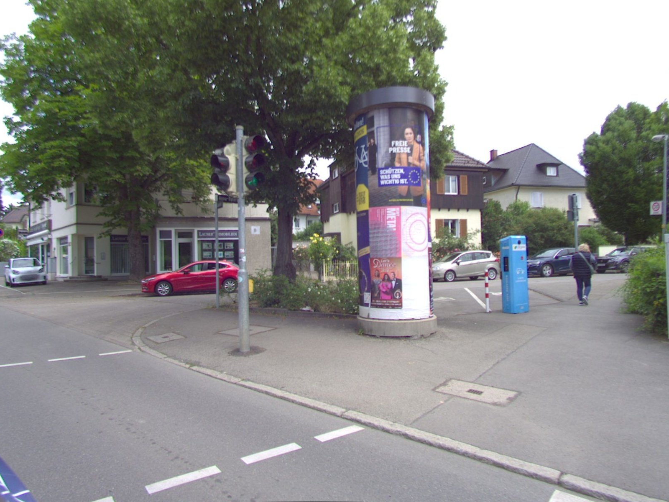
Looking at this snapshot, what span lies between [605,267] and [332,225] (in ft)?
56.8

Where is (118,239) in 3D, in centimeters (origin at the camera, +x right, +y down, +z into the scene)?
(-1336, -67, 2528)

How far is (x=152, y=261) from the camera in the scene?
2463 cm

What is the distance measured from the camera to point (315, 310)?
9.46 m

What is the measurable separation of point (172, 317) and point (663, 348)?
10.6 metres

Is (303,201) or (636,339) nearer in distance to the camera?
(636,339)

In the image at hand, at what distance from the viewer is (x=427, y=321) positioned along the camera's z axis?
7.20 metres

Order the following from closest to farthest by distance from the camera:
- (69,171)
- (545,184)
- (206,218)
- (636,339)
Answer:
(636,339) → (69,171) → (206,218) → (545,184)

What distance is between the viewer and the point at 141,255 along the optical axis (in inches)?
874

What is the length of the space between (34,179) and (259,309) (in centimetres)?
1644

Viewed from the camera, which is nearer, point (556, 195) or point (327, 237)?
point (327, 237)

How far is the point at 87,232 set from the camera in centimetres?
2384

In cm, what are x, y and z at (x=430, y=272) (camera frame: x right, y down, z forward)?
(167, 37, 732)

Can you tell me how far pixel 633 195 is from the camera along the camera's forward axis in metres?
29.3

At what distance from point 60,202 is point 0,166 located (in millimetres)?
3508

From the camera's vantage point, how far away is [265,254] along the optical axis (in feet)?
77.7

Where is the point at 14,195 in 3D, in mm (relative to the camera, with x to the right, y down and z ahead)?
(-16127, -2700, 20395)

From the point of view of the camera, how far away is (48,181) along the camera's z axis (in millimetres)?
16594

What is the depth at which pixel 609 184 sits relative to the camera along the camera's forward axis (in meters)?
30.3

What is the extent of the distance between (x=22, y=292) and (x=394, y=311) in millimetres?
22810

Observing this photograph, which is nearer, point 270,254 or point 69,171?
point 69,171

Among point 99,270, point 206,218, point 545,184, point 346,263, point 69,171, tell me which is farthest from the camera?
point 545,184

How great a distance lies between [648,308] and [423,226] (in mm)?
5449
